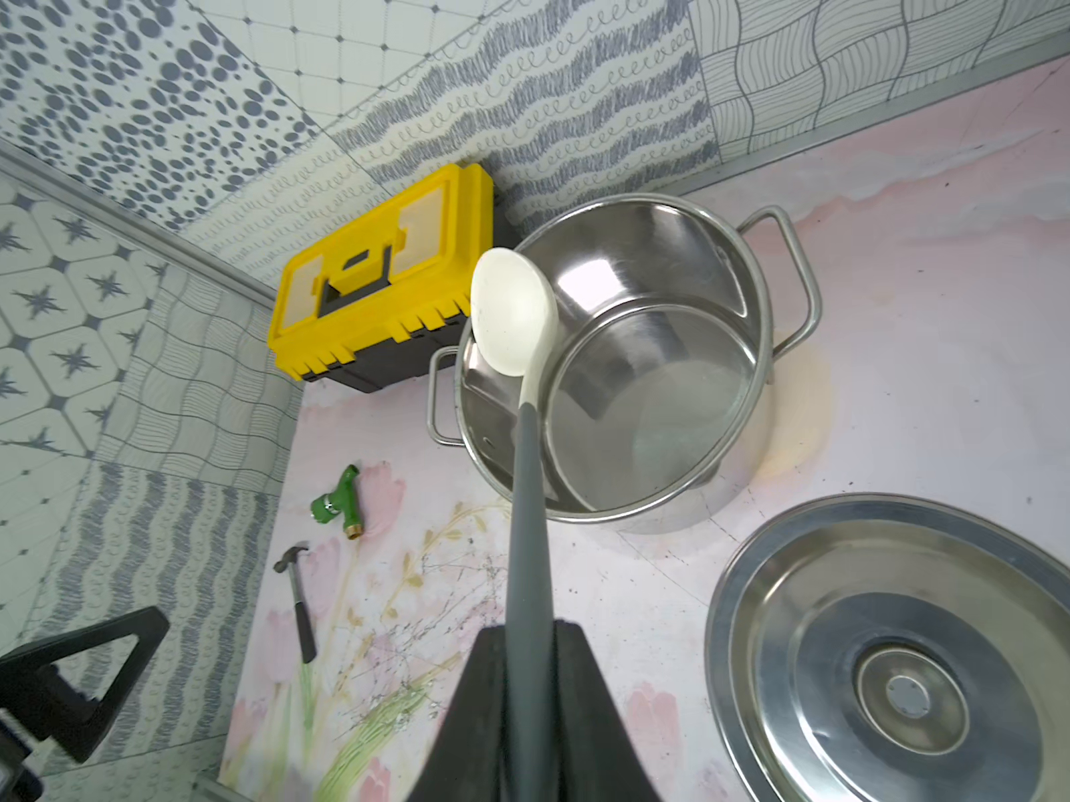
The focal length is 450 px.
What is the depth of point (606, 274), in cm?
48.8
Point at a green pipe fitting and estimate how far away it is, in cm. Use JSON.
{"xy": [337, 502], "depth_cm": 67.5}
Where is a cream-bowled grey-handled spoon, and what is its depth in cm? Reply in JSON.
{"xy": [511, 296], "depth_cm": 27.4}
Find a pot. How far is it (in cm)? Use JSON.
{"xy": [658, 374], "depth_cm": 50.1}
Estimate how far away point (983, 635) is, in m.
0.306
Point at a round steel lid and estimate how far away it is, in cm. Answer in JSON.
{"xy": [921, 666], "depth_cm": 30.7}
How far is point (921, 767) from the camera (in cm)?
30.1
